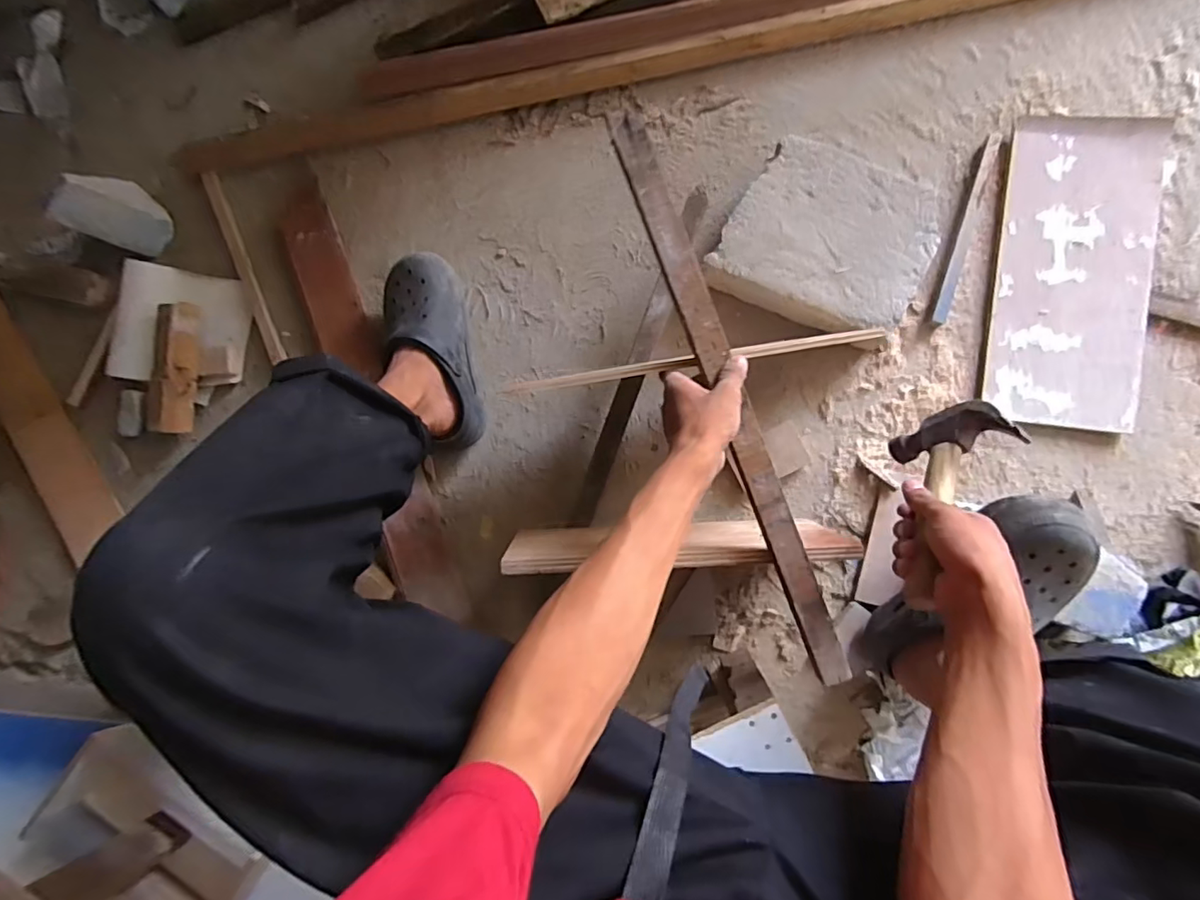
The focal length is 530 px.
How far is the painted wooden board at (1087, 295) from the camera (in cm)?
68.9
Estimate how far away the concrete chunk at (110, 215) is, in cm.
79.3
